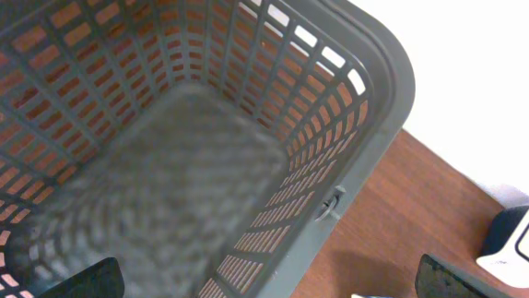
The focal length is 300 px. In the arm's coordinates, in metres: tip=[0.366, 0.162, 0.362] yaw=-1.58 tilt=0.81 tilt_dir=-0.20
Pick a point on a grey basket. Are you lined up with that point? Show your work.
Grey basket: at (83, 60)
Spot straight below the gripper: (221, 270)
Offset right in the image ≈ -0.161 m
Offset up in the image ≈ 0.203 m
Image right, in the arm's axes = (cos(yaw), sin(yaw)) = (cos(-1.58), sin(-1.58)) = (-0.009, -1.000)
Image up, in the arm's axes = (-sin(yaw), cos(yaw)) = (1.000, -0.009)
Move = offset right * image right + offset up * image up = -0.161 * (-0.009, -1.000) + 0.203 * (1.000, -0.009) = (0.204, 0.159) m
New position = tip + move = (0.366, 0.162) + (0.204, 0.159) = (0.570, 0.321) m
Length of the move = sqrt(0.204^2 + 0.159^2) = 0.259 m
Lined up (within 0.02 m)? 0.259 >= 0.02, so no
